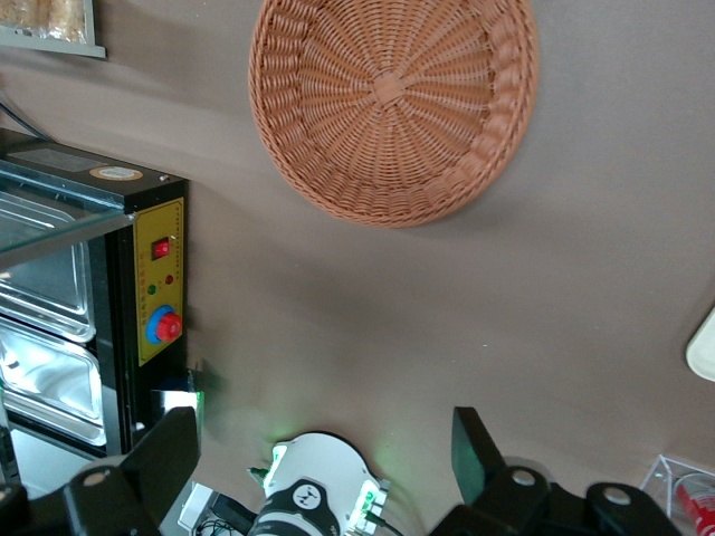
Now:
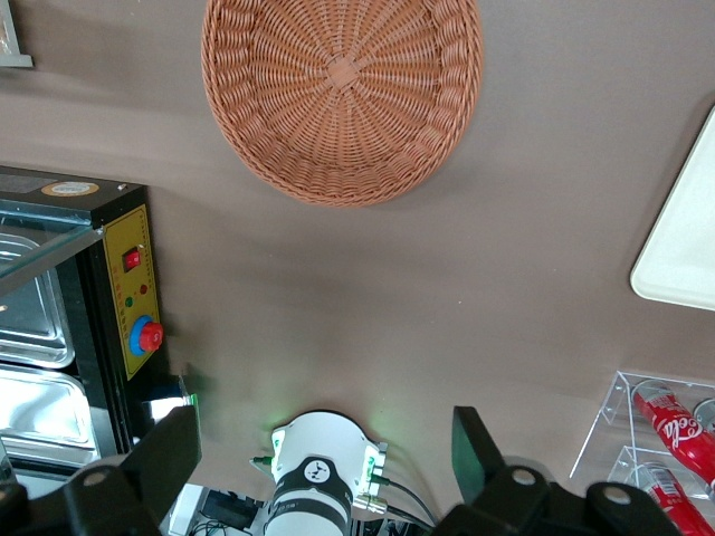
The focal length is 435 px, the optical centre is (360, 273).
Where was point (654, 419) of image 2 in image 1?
[698, 521]
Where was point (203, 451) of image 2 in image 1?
[204, 454]
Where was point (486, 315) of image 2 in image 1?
[512, 364]
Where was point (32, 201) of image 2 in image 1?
[77, 180]
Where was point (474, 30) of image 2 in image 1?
[529, 55]
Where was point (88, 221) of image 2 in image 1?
[121, 206]
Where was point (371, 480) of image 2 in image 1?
[366, 518]
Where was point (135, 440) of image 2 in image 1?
[138, 426]
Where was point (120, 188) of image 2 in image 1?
[161, 178]
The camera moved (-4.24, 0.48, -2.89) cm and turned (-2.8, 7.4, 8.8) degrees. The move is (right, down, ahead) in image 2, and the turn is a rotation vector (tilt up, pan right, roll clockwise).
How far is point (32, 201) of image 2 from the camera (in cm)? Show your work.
Same point in image 1: (77, 180)
Lens distortion: small
With the camera's turn undone = (77, 180) rotated by (2.8, -7.4, -8.8) degrees = (-29, 201)
Parallax in x = -29 - 32 = -61 px
Pixels from centre = -29 - 360 = -389 px
Depth = (focal length × move right - pixels from centre × move ahead) / parallax = (435 × (-4.24) - (-389) × (-2.89)) / (-61) = (-1844.4 - 1124.21) / (-61) = -2968.61 / (-61) = 48.7 cm
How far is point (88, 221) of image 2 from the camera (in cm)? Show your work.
Same point in image 1: (121, 206)
Lens distortion: small
With the camera's turn undone = (121, 206) rotated by (2.8, -7.4, -8.8) degrees = (30, 223)
Parallax in x = 30 - 88 = -58 px
Pixels from centre = 30 - 360 = -330 px
Depth = (focal length × move right - pixels from centre × move ahead) / parallax = (435 × (-4.24) - (-330) × (-2.89)) / (-58) = (-1844.4 - 953.7) / (-58) = -2798.1 / (-58) = 48.2 cm
